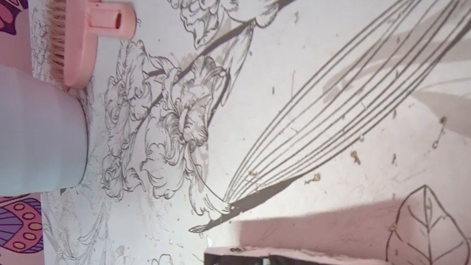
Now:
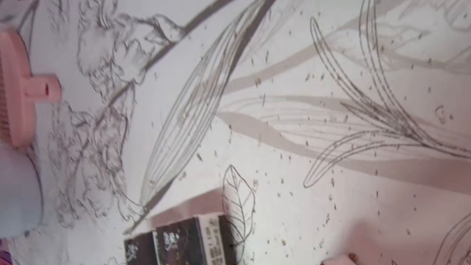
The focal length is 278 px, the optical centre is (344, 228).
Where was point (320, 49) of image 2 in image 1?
out of view
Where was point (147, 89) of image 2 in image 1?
[274, 35]
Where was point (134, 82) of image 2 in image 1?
[254, 24]
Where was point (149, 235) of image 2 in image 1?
[256, 262]
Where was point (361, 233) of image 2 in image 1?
out of view
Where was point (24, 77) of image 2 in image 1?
[92, 2]
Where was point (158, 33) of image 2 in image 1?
out of view
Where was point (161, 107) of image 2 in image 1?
[296, 66]
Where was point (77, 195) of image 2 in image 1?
[133, 162]
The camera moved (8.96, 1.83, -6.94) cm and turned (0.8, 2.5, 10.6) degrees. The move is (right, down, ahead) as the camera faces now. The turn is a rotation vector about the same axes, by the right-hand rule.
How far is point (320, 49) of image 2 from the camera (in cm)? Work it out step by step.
Same point in image 1: out of view, so can't triangulate
Depth by eye ~ 12.9 cm
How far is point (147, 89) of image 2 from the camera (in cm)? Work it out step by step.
Same point in image 1: (274, 35)
Lens distortion: small, but non-square pixels can throw off triangulation
Depth by eye ~ 20.2 cm
